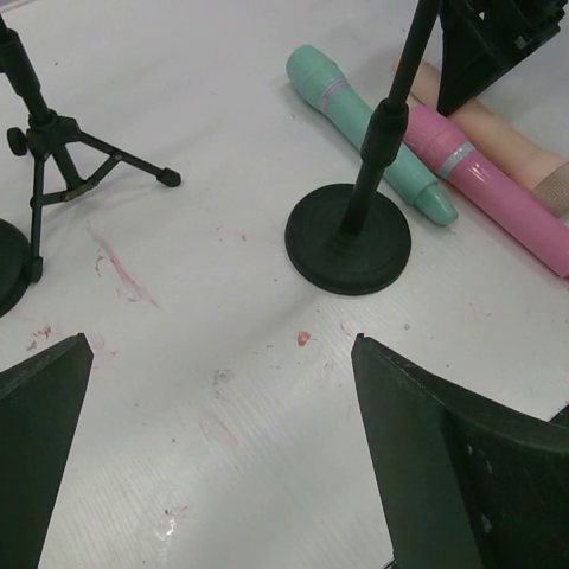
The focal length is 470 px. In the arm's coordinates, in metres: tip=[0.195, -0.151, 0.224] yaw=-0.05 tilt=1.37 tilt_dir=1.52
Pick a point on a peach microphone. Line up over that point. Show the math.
Peach microphone: at (543, 172)
Where the gripper would land: (235, 453)
Error right in the image ≈ 0.266 m
Error up in the image ≈ 0.220 m
Image right, in the arm's axes = (cos(yaw), sin(yaw)) = (cos(-0.05), sin(-0.05)) = (0.999, -0.050)
Image up, in the arm's axes = (-sin(yaw), cos(yaw)) = (0.050, 0.999)
Move = error right · image right + error up · image up = 0.266 · (0.999, -0.050) + 0.220 · (0.050, 0.999) = (0.277, 0.206) m
New position = tip + move = (0.195, -0.151) + (0.277, 0.206) = (0.472, 0.055) m
Distance to move = √(0.277² + 0.206²) = 0.345 m
Already lined up (within 0.02 m)? 0.345 ≥ 0.02, so no
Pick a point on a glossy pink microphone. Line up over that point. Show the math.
Glossy pink microphone: at (435, 139)
Where the gripper would land: (235, 453)
Error right in the image ≈ 0.183 m
Error up in the image ≈ 0.262 m
Image right, in the arm's axes = (cos(yaw), sin(yaw)) = (cos(-0.05), sin(-0.05)) = (0.999, -0.050)
Image up, in the arm's axes = (-sin(yaw), cos(yaw)) = (0.050, 0.999)
Move = error right · image right + error up · image up = 0.183 · (0.999, -0.050) + 0.262 · (0.050, 0.999) = (0.196, 0.253) m
New position = tip + move = (0.195, -0.151) + (0.196, 0.253) = (0.391, 0.102) m
Distance to move = √(0.196² + 0.253²) = 0.320 m
Already lined up (within 0.02 m)? 0.320 ≥ 0.02, so no
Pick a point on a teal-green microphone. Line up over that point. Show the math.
Teal-green microphone: at (317, 77)
Where the gripper would land: (235, 453)
Error right in the image ≈ 0.082 m
Error up in the image ≈ 0.345 m
Image right, in the arm's axes = (cos(yaw), sin(yaw)) = (cos(-0.05), sin(-0.05)) = (0.999, -0.050)
Image up, in the arm's axes = (-sin(yaw), cos(yaw)) = (0.050, 0.999)
Move = error right · image right + error up · image up = 0.082 · (0.999, -0.050) + 0.345 · (0.050, 0.999) = (0.099, 0.341) m
New position = tip + move = (0.195, -0.151) + (0.099, 0.341) = (0.294, 0.190) m
Distance to move = √(0.099² + 0.341²) = 0.355 m
Already lined up (within 0.02 m)? 0.355 ≥ 0.02, so no
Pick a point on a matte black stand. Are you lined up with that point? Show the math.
Matte black stand: at (1, 50)
Where the gripper would land: (235, 453)
Error right in the image ≈ -0.144 m
Error up in the image ≈ 0.217 m
Image right, in the arm's axes = (cos(yaw), sin(yaw)) = (cos(-0.05), sin(-0.05)) = (0.999, -0.050)
Image up, in the arm's axes = (-sin(yaw), cos(yaw)) = (0.050, 0.999)
Move = error right · image right + error up · image up = -0.144 · (0.999, -0.050) + 0.217 · (0.050, 0.999) = (-0.133, 0.224) m
New position = tip + move = (0.195, -0.151) + (-0.133, 0.224) = (0.062, 0.073) m
Distance to move = √((-0.133)² + 0.224²) = 0.261 m
Lined up (within 0.02 m)? 0.261 ≥ 0.02, so no
